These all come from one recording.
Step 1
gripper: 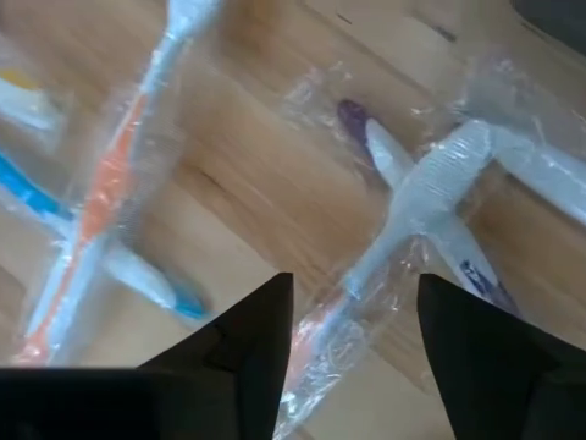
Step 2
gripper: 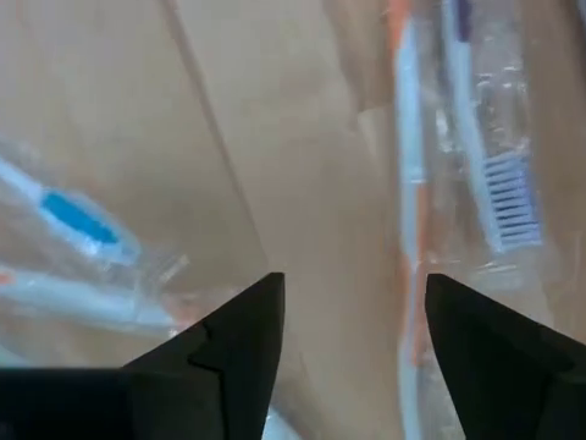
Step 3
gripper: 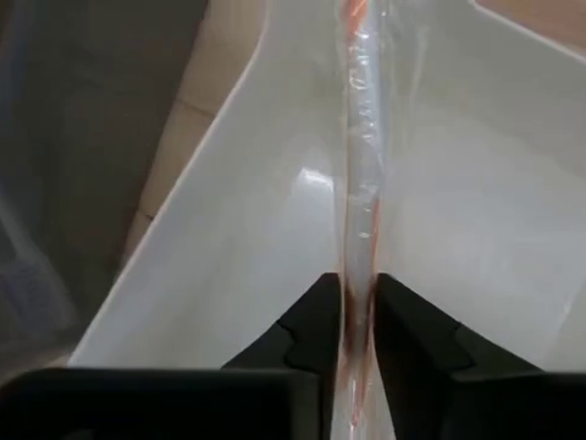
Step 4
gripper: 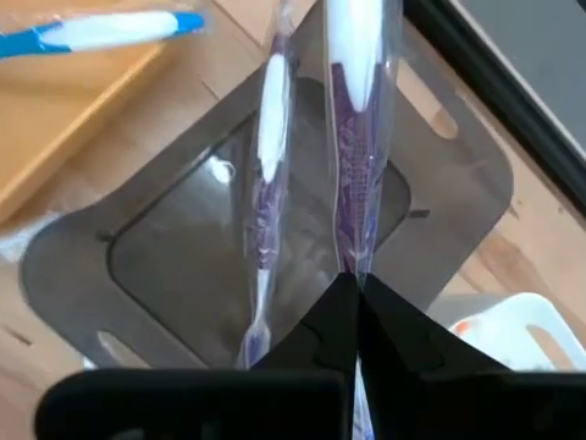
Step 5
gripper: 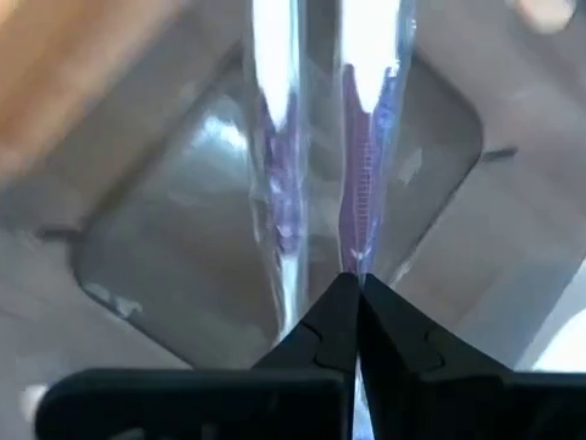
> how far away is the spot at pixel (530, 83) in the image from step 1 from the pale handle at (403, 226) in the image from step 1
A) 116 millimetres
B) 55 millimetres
B
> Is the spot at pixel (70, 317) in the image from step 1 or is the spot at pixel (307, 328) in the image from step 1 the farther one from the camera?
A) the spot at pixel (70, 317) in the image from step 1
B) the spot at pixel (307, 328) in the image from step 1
A
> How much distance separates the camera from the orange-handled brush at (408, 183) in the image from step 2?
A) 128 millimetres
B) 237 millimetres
A
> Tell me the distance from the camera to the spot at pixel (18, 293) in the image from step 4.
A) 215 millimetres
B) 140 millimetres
A
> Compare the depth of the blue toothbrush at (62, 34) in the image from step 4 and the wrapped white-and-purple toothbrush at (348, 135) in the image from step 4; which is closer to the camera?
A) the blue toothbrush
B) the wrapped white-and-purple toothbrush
B
